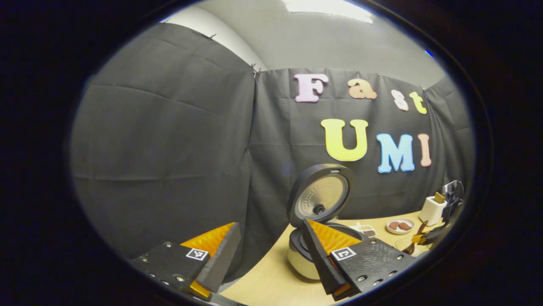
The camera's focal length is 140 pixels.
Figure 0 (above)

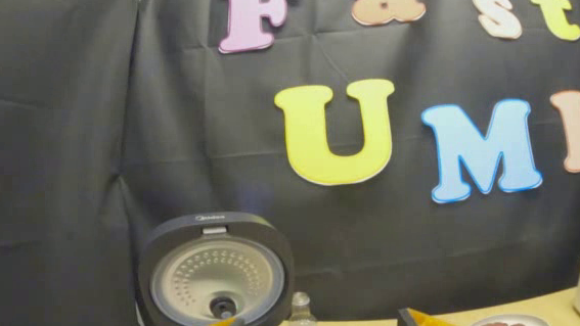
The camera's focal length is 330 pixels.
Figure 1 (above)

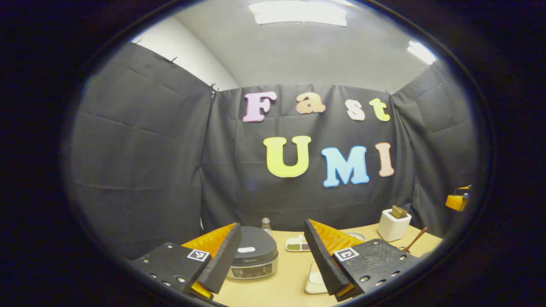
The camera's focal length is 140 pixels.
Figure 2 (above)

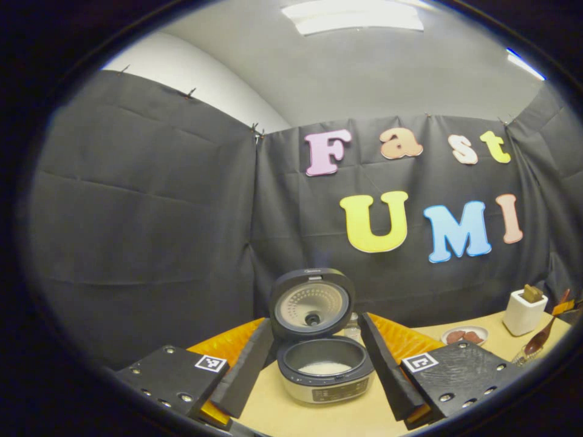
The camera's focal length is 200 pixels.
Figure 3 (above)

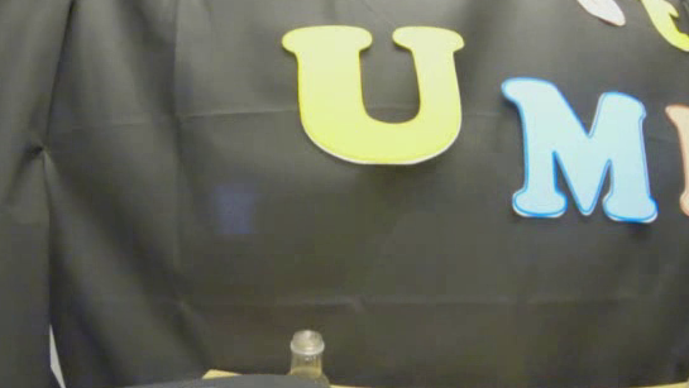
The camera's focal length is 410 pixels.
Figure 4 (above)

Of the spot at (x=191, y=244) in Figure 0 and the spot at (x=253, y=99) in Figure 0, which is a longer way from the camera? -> spot at (x=253, y=99) in Figure 0
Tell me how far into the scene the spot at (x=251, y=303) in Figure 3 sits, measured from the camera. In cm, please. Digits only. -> 100.2
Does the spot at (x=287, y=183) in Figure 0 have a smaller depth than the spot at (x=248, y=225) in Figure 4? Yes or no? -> no
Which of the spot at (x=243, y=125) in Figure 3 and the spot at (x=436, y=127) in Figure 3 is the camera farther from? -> spot at (x=243, y=125) in Figure 3
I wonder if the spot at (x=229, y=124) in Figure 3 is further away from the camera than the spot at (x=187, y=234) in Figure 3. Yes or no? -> yes
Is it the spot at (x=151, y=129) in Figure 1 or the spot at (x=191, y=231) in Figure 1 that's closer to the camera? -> spot at (x=191, y=231) in Figure 1
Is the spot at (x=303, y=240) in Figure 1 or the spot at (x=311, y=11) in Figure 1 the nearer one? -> spot at (x=303, y=240) in Figure 1
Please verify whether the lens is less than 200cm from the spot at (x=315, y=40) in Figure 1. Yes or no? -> yes
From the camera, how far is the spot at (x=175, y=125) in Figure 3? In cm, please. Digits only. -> 79.6
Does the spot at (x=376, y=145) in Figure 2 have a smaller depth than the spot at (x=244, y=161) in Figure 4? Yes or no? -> no
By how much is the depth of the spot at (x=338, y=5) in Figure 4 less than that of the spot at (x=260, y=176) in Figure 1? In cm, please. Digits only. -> 15.8
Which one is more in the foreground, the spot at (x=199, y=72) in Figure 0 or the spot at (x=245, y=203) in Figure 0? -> spot at (x=199, y=72) in Figure 0
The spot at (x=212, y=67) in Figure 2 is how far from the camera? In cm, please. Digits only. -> 182.0
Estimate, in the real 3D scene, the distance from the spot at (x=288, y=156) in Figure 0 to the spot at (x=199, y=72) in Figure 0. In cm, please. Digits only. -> 87.3
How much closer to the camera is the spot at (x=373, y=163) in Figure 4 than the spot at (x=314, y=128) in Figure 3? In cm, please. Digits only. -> 51.8
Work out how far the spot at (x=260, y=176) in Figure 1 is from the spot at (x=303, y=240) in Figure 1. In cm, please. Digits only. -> 24.2
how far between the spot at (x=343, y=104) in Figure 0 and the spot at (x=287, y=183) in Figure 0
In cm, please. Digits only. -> 79.5
